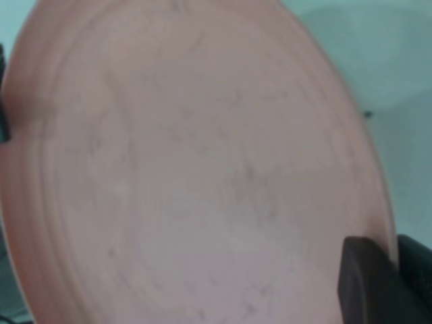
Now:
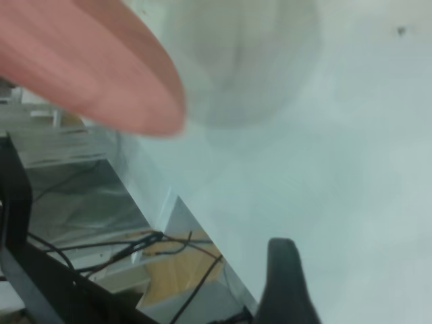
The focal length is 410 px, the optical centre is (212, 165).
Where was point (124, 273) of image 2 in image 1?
out of view
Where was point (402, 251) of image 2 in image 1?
out of view
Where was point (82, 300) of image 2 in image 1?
out of view
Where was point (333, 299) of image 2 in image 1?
out of view
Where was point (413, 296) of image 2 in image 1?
out of view
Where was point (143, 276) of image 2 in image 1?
out of view
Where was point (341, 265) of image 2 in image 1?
out of view
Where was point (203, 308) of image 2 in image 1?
out of view
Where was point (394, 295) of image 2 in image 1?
out of view
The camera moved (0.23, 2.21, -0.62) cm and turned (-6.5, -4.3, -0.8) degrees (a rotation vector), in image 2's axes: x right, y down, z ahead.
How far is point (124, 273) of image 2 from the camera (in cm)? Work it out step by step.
In image 1: out of view, so can't triangulate
Depth ≈ 262.3 cm
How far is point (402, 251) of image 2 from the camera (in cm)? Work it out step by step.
In image 1: out of view, so can't triangulate
Depth ≈ 24.2 cm
